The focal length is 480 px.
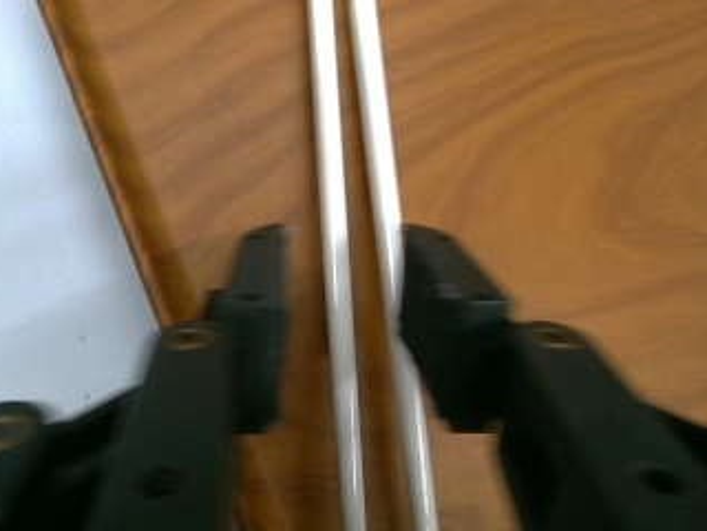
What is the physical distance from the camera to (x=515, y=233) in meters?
0.140

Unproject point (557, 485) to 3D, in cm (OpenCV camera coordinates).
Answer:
(2.4, 2.6, 5.9)

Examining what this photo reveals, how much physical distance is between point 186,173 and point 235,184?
0.012 metres

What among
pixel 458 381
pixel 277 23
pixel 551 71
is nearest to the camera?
pixel 458 381

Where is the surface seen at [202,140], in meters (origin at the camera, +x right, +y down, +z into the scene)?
(-0.038, -0.032, 0.119)

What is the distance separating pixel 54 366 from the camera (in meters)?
0.103

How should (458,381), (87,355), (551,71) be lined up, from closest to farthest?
(458,381), (87,355), (551,71)

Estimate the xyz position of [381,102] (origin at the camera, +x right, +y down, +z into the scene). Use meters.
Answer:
(0.007, -0.045, 0.133)

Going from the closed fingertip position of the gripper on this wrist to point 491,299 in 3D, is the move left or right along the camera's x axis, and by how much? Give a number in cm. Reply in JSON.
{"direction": "right", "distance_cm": 2.1}

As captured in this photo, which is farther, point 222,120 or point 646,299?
point 646,299

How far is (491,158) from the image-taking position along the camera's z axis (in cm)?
14.3

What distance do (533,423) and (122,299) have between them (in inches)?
3.59

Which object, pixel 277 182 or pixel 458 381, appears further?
pixel 277 182

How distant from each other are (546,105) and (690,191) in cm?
5.5

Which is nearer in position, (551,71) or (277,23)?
(277,23)

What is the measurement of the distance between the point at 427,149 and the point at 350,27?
0.138 feet

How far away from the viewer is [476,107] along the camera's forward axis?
145 mm

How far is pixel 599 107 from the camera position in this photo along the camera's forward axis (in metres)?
0.159

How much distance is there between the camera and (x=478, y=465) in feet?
0.403

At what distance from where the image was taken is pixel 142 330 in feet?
0.361

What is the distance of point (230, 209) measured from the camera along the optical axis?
11.8 cm

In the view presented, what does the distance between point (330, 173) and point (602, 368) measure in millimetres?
79

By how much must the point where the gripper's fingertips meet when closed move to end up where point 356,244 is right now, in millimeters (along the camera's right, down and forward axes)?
(1, -8, 14)

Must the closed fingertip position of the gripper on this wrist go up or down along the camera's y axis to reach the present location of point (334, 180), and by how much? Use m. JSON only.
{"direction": "up", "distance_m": 0.024}

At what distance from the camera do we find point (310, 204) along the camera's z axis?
124mm

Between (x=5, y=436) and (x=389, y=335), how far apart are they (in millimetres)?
85

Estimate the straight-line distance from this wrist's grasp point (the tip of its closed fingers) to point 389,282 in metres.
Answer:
0.015
